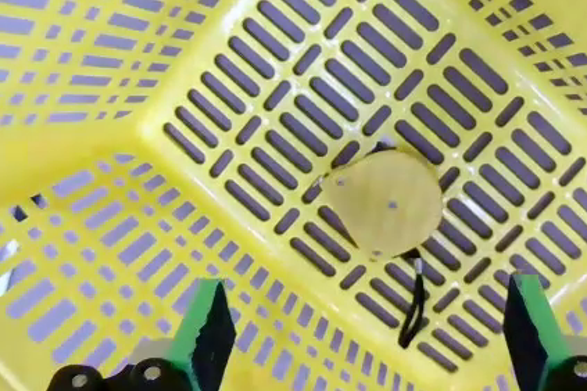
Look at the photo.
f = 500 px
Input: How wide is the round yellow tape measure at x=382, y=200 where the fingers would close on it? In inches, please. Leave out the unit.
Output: 2.3
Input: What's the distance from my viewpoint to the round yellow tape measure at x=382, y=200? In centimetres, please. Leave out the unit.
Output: 27.2
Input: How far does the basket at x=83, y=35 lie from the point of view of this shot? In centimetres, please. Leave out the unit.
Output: 19.4
